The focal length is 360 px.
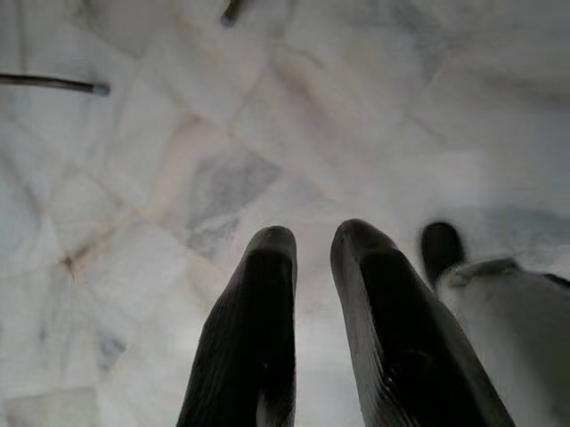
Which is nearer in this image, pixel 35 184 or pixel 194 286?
pixel 194 286

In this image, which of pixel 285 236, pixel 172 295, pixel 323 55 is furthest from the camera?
pixel 172 295

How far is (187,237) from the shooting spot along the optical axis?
793mm

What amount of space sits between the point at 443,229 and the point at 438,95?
0.232 m

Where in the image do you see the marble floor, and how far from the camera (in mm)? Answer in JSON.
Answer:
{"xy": [178, 134], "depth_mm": 799}

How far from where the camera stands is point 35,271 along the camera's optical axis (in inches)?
37.34

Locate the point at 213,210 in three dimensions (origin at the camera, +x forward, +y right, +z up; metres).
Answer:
(0.767, -0.156, 0.008)

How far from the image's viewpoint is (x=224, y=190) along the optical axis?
0.756 metres

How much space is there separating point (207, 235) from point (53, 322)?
52.3 centimetres

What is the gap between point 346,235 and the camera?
88mm

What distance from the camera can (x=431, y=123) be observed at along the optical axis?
62.2 cm

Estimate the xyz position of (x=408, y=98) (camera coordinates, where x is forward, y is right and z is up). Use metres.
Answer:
(0.633, 0.215, 0.205)

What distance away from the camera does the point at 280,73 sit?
2.327 ft

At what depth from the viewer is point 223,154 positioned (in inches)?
29.75

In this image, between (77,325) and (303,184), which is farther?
(77,325)

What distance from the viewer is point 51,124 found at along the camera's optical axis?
90.8cm

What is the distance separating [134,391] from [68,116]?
2.281ft

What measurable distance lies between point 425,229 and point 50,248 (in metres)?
0.907
